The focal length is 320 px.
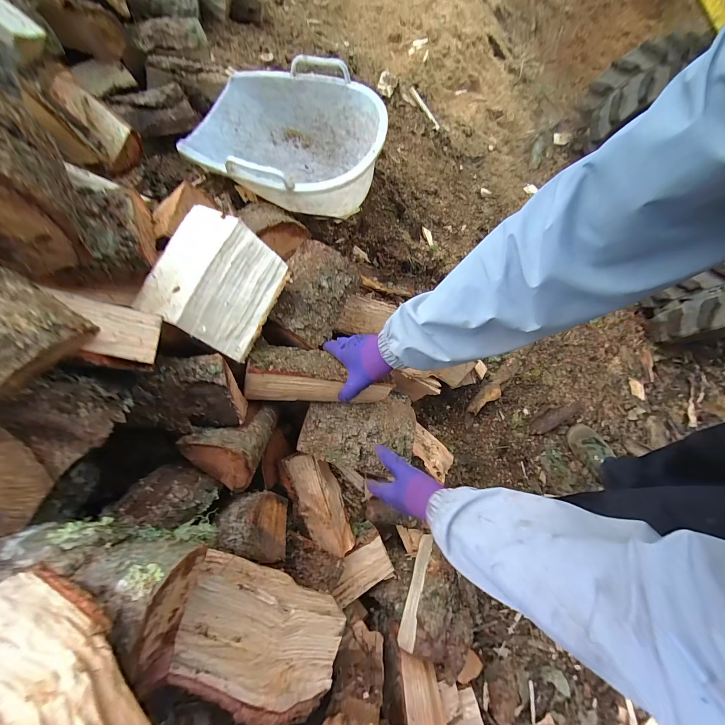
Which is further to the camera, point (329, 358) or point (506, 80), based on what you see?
point (506, 80)

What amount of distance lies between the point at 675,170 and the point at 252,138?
928 mm

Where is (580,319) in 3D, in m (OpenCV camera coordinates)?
(0.224, -0.045, 0.324)

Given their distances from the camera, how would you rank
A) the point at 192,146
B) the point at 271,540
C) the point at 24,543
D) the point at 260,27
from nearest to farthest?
1. the point at 24,543
2. the point at 271,540
3. the point at 192,146
4. the point at 260,27

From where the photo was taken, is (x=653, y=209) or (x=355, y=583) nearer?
(x=653, y=209)

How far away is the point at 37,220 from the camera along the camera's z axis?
283 millimetres

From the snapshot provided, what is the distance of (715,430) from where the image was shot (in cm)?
63.3

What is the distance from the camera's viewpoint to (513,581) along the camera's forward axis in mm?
308

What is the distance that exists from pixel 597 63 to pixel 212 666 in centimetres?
269.5

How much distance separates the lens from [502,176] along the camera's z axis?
1348 mm

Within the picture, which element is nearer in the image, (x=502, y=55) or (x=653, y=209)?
(x=653, y=209)

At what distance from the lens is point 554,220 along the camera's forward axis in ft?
0.90

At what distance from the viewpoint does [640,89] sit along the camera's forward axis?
3.886 ft

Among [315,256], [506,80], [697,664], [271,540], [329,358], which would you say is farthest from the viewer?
[506,80]

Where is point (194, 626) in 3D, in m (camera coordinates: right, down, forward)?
(-0.176, 0.275, 0.329)

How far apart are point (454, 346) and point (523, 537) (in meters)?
0.22

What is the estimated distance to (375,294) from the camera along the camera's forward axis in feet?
2.77

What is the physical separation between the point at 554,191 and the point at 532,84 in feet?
6.34

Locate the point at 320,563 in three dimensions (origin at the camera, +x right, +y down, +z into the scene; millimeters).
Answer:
(-70, 332, 521)

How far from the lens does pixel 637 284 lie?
0.28 m

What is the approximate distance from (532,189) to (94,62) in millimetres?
1502

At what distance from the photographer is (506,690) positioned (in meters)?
0.77

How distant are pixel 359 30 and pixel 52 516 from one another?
1.76m
